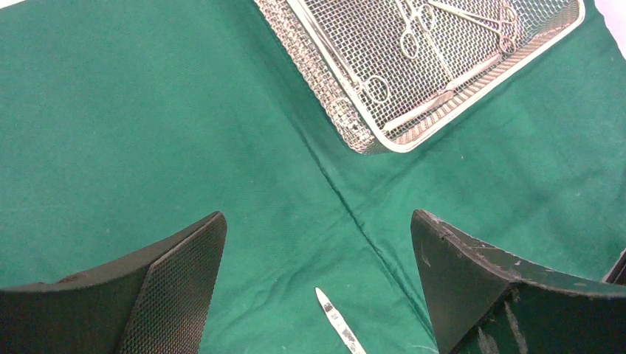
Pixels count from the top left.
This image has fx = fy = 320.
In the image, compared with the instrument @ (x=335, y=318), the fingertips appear higher.
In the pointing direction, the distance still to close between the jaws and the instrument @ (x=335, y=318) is 1.0 centimeters.
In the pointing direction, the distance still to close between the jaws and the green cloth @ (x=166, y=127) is 12.7 centimeters.
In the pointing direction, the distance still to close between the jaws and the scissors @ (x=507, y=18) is 35.7 centimeters.
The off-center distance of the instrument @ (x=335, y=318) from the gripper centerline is 1.6 centimeters right.
